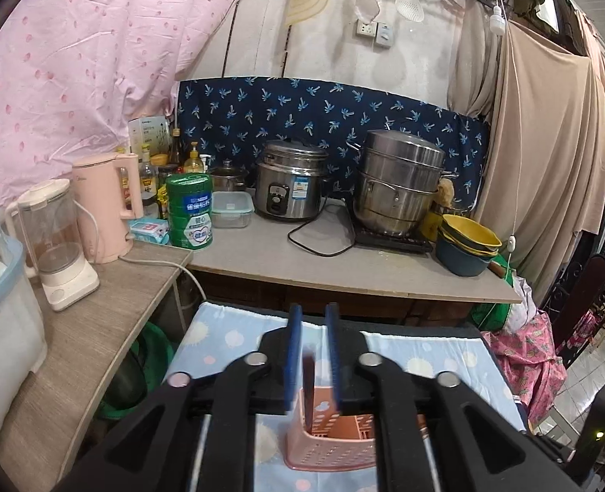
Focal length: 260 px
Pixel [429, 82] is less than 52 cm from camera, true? no
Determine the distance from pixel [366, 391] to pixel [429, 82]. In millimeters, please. 1331 mm
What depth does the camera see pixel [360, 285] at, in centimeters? 61.7 cm
